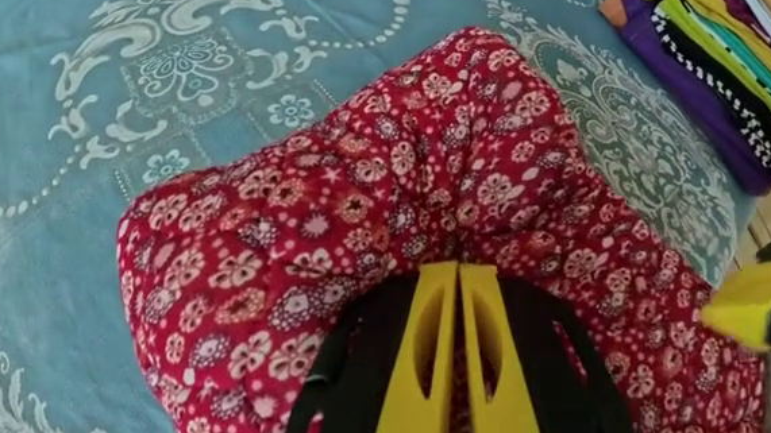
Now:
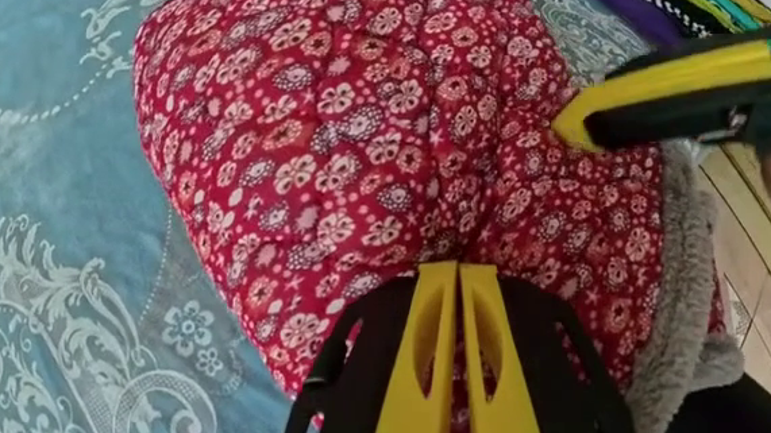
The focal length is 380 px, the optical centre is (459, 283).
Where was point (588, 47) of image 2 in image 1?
[638, 138]
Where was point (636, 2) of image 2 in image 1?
[686, 76]
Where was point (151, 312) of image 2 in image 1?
out of view
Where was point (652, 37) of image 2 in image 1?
[698, 118]
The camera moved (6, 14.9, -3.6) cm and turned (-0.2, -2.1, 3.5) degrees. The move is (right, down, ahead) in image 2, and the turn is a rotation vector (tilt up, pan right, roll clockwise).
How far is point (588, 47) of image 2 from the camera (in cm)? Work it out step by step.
Match in image 1: (638, 138)
Lens distortion: too large to triangulate
Depth ~ 52.5 cm
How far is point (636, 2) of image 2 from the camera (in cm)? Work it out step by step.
Match in image 1: (686, 76)
Lens distortion: too large to triangulate
Depth ~ 56.4 cm
